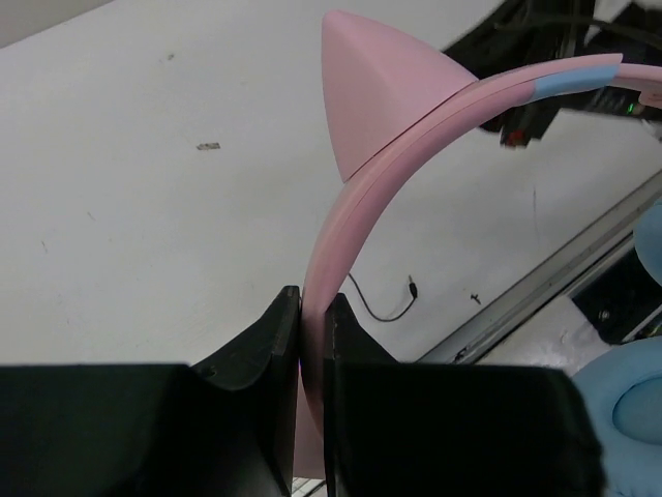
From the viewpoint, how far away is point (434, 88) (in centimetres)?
11.1

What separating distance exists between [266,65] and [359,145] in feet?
1.794

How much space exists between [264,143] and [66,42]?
344 mm

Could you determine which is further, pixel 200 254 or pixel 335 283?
pixel 200 254

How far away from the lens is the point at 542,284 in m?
0.518

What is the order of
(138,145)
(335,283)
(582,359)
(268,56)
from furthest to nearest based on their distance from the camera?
(268,56), (138,145), (582,359), (335,283)

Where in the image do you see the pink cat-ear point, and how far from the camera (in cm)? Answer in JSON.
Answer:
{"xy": [372, 93], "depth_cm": 11.7}

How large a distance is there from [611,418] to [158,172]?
53.8 centimetres

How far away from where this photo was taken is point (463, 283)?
511 millimetres

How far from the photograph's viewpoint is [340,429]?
0.031 metres

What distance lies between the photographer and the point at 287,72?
59.9 cm

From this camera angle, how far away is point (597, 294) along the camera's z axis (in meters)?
0.503

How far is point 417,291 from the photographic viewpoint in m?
0.504

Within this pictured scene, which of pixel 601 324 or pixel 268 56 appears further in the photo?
pixel 268 56

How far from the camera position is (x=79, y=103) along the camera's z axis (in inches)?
22.29

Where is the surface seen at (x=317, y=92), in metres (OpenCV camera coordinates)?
(-0.020, -0.232, 0.591)

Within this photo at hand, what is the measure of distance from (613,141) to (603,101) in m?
0.455

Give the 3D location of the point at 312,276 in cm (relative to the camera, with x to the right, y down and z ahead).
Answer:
(-0.5, 0.7, 12.2)

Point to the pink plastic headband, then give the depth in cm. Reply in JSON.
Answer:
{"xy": [333, 222], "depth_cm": 11.9}
